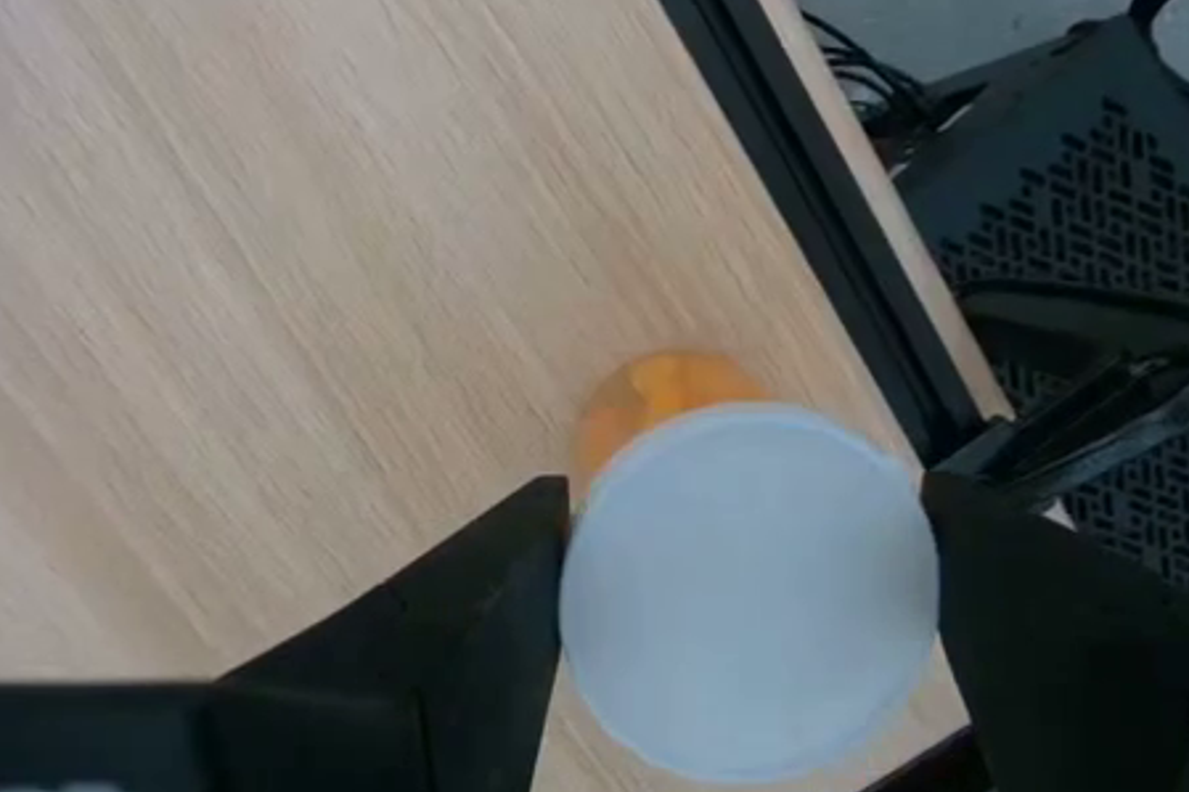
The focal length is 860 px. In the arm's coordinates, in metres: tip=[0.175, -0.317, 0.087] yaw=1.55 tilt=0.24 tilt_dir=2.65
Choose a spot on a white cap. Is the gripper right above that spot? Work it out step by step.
White cap: pixel (748, 578)
Where the gripper would land: (741, 504)
Error right in the picture ≈ -0.002 m
Error up in the picture ≈ -0.005 m
Picture right, in the arm's axes = (cos(yaw), sin(yaw)) = (cos(1.55), sin(1.55)) = (0.021, 1.000)
Picture up, in the arm's axes = (-sin(yaw), cos(yaw)) = (-1.000, 0.021)
Move = error right · picture right + error up · picture up = -0.002 · (0.021, 1.000) + (-0.005) · (-1.000, 0.021) = (0.005, -0.002) m
Target = tip + move = (0.175, -0.317) + (0.005, -0.002) = (0.180, -0.319) m
Length of the move = √(0.005² + (-0.002)²) = 0.005 m
Lined up (within 0.02 m)? 0.005 < 0.02, so yes
